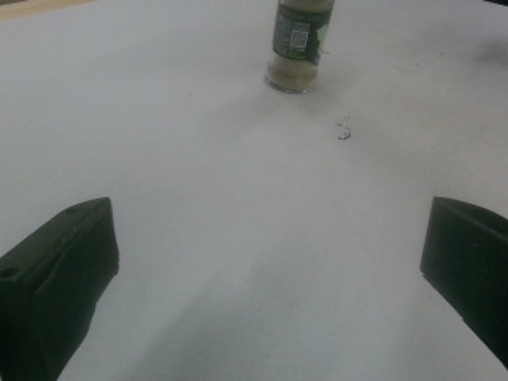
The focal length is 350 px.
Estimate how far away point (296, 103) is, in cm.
25.6
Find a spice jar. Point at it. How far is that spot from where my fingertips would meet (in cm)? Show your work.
Where the fingertips would meet: at (264, 213), depth ≈ 11.4 cm
Spice jar: at (299, 27), depth ≈ 22.8 cm
Forward = object depth - fingertip depth = 22.8 - 11.4 = 11.4 cm
Right of the fingertips ≈ 3.3 cm
Down from the fingertips ≈ -11.6 cm
Straight-line distance = √(forward² + right² + down²) = √(11.4² + 3.3² + (-11.6)²) = 16.6 cm
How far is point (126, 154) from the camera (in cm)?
20.4
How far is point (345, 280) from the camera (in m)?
0.158
